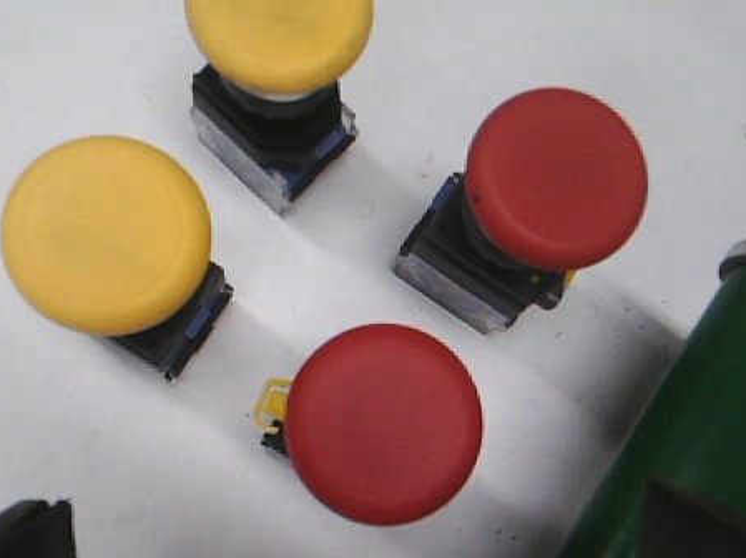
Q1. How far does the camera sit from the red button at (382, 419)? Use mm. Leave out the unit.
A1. 154

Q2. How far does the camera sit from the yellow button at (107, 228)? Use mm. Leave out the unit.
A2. 153

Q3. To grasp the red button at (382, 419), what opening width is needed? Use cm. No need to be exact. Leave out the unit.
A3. 4

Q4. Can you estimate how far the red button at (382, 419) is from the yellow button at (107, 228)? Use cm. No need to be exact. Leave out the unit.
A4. 6

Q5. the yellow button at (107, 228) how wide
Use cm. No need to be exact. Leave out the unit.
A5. 4

